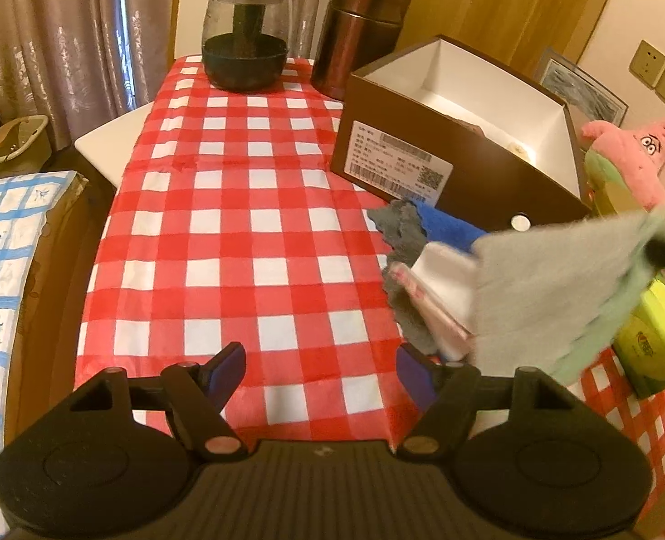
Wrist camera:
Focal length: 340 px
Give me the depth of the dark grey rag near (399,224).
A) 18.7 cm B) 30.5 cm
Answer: B
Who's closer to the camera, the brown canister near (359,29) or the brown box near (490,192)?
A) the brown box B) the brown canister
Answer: A
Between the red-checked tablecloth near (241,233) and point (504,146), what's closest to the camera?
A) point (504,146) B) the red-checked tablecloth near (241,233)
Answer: B
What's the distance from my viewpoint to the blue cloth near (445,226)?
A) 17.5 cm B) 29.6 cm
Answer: B
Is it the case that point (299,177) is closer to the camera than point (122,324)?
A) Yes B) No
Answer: B
